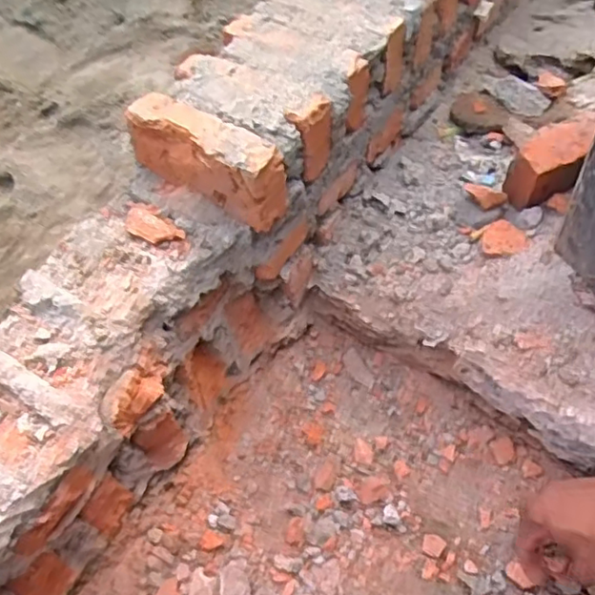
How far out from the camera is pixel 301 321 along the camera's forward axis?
72.0cm

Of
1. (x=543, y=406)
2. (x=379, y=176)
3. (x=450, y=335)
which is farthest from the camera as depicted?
(x=379, y=176)

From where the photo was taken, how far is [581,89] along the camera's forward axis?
30.40 inches

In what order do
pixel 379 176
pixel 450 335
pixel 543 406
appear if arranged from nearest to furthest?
1. pixel 543 406
2. pixel 450 335
3. pixel 379 176

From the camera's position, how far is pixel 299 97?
0.550 metres

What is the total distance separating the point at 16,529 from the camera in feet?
1.486

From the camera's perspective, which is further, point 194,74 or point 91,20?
point 91,20

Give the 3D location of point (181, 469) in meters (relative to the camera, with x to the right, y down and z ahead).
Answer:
(-0.121, 0.180, 0.641)

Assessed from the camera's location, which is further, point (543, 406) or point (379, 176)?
point (379, 176)

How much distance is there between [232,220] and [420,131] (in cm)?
33.3

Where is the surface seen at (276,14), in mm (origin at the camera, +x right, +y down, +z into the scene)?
(-22, -294, 637)

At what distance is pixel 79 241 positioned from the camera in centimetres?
57.4

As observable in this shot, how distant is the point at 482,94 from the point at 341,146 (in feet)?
0.904

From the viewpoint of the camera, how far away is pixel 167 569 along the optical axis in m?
0.596

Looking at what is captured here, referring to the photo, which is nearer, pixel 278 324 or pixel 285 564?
pixel 285 564

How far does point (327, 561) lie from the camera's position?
1.969 feet

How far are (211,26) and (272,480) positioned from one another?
69.0 centimetres

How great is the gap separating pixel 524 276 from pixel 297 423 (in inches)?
11.39

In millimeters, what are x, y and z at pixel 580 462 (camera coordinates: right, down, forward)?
(278, 163, 604)

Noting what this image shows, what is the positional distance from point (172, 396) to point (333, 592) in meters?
0.244

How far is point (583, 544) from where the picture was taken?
0.477 meters

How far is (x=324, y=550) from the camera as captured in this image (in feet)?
1.985

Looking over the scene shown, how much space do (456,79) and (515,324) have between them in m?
0.380
